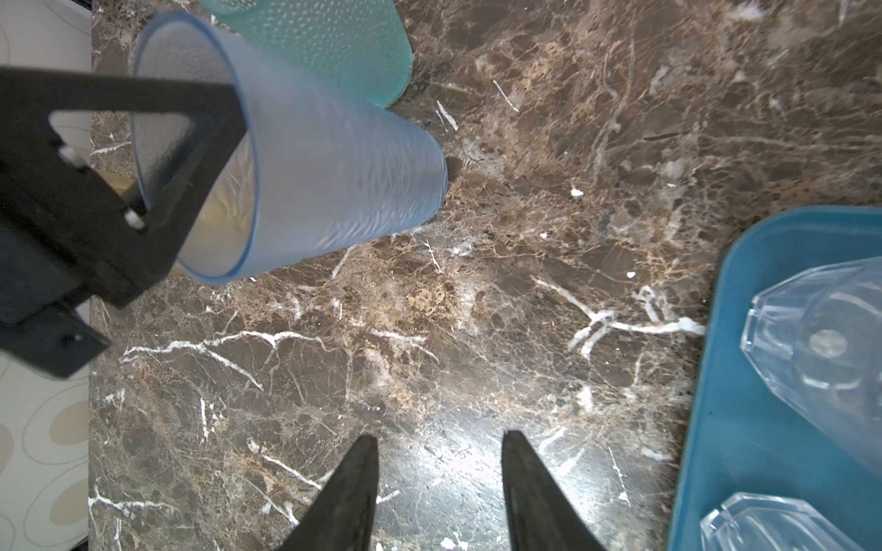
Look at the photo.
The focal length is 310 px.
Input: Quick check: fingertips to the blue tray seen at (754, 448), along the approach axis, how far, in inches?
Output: 1.8 in
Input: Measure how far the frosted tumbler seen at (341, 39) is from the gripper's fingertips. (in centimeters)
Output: 19.2 cm
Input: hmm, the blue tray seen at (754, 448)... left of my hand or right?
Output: right
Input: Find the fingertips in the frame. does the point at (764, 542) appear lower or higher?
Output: lower
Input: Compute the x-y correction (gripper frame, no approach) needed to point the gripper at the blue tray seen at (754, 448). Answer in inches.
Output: 6.6 in to the right, then 2.5 in down
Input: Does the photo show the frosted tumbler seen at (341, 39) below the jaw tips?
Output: no
